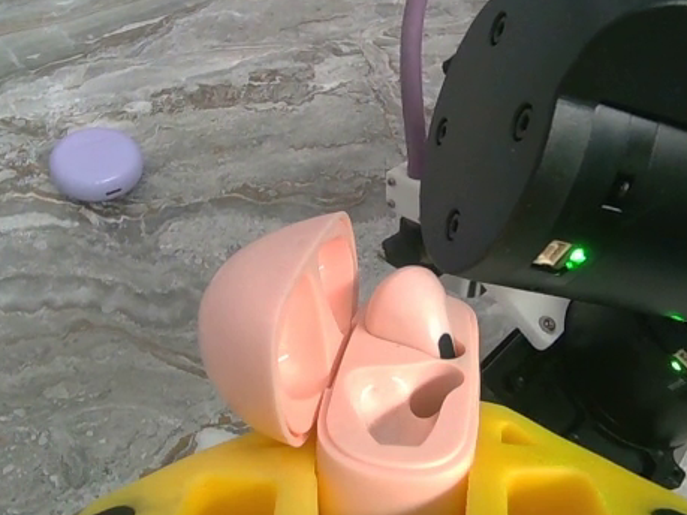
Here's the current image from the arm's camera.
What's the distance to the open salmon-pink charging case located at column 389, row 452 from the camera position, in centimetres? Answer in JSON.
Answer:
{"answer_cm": 7.0}
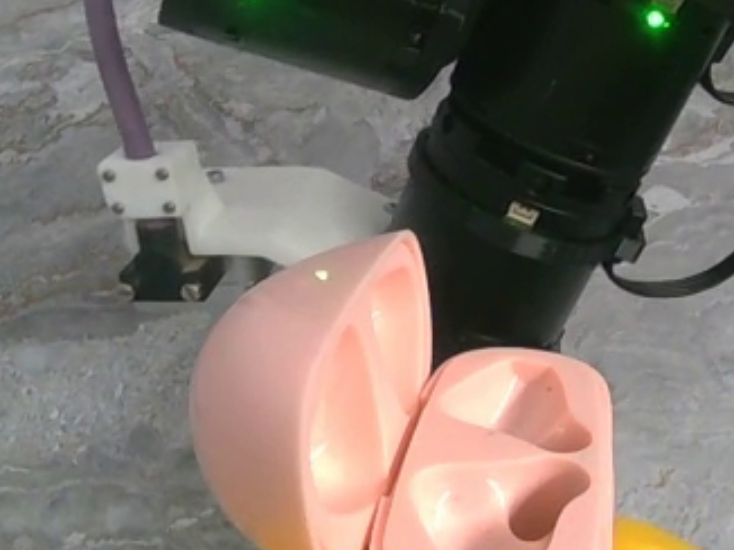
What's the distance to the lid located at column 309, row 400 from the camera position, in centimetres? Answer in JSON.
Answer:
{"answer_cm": 6.8}
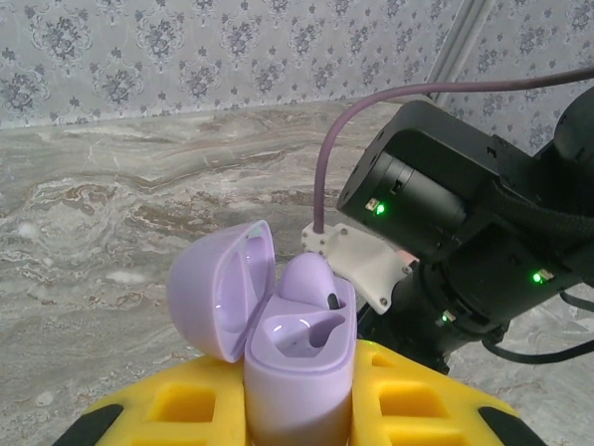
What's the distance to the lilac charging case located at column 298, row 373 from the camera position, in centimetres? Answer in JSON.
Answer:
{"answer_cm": 6.3}
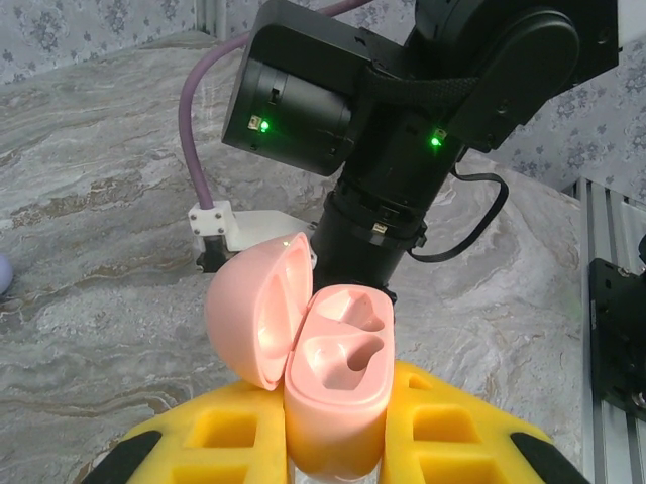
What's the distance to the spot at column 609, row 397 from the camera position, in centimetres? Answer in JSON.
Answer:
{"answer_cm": 34.6}
